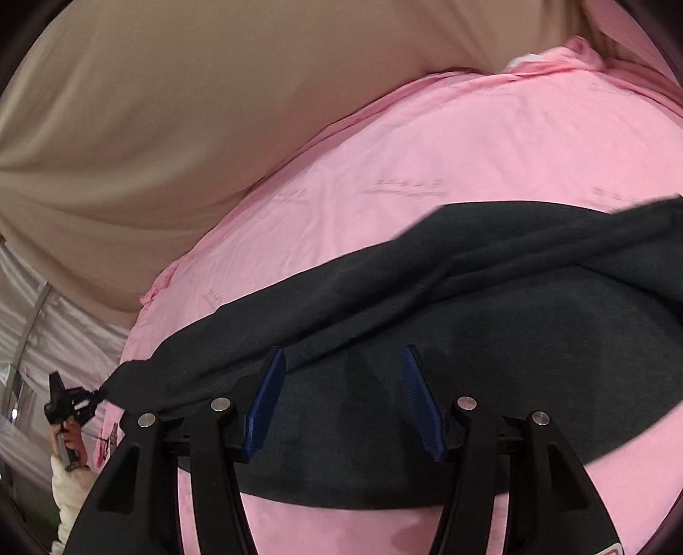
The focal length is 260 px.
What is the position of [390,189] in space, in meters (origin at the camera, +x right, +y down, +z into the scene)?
(0.048, -0.101, 0.259)

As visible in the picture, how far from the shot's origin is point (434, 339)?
0.497ft

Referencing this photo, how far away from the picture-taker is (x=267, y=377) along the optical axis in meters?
0.094

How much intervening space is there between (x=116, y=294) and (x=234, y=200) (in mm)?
751

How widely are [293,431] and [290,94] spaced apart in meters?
0.466

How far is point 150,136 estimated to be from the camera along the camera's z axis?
13.52 inches

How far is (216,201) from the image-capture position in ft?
1.814

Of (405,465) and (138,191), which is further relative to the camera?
(138,191)

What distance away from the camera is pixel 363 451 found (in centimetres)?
13.6

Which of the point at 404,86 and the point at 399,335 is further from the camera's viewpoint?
the point at 404,86

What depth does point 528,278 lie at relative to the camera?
0.134 meters

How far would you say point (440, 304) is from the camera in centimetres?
16.2

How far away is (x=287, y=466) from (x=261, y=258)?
0.278 m

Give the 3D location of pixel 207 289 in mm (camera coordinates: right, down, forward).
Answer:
(-264, 2, 469)

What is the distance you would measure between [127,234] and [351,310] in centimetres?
75.8

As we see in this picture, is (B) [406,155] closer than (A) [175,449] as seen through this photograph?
No

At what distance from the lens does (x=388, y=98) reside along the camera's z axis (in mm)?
371

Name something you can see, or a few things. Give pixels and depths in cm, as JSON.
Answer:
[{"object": "pants", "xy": [470, 342], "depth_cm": 13.7}]
